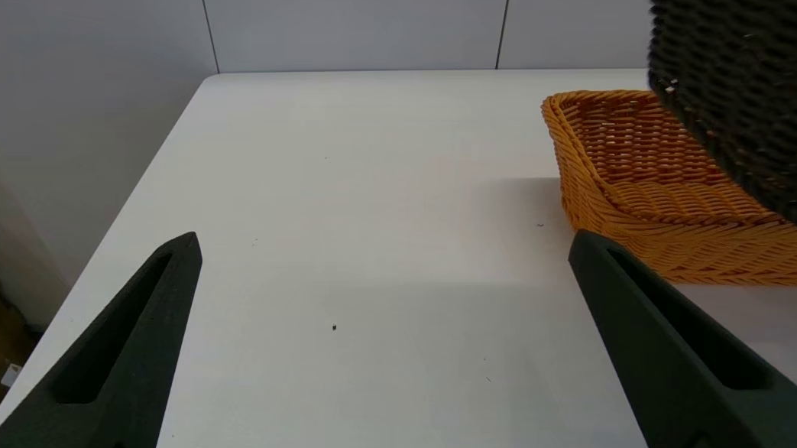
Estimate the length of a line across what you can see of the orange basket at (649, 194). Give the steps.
Real size ~ 23.2 cm
Edges: (542, 109), (785, 285)
Size in the image = sqrt((785 - 542)**2 + (285 - 109)**2) = 300 px
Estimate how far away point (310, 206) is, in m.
0.473
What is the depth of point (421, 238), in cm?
43.8
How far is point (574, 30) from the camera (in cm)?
65.8
